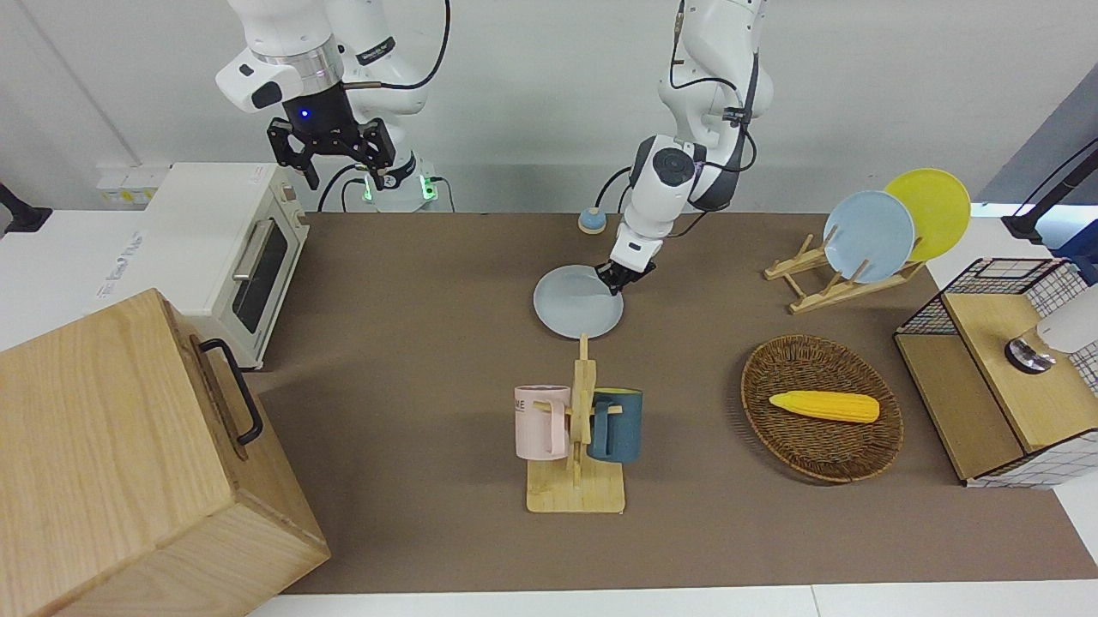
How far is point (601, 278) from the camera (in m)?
1.027
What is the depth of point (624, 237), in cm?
91.8
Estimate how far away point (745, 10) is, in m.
0.814
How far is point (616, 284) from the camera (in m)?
1.072
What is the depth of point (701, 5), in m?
0.825
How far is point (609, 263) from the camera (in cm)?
102.3
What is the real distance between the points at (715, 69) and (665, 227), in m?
0.266
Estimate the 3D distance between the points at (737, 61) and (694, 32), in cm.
8.3
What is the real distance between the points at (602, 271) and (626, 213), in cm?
14.6
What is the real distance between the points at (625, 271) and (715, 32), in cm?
42.7
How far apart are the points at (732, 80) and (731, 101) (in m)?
0.033
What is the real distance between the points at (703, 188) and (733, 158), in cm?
7.0
